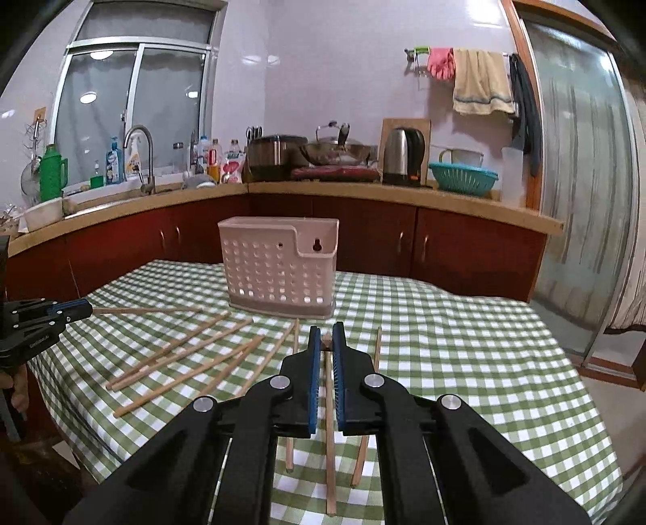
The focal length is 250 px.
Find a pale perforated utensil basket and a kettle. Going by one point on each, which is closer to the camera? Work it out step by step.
Pale perforated utensil basket: pixel (279, 263), depth ≈ 35.7 cm
Kettle: pixel (404, 148), depth ≈ 76.9 cm
Comparison: 35.7 < 76.9
Answer: pale perforated utensil basket
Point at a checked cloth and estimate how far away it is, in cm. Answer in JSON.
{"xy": [487, 350], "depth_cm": 29.3}
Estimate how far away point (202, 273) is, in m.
0.546
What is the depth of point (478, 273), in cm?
56.9
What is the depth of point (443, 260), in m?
0.620
